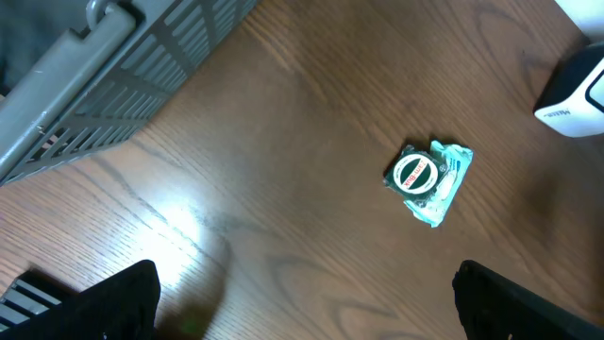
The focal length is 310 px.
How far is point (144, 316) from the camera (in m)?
0.089
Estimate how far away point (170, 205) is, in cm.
38.7
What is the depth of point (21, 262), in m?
0.360
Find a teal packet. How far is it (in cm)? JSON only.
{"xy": [439, 170], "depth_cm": 41.4}
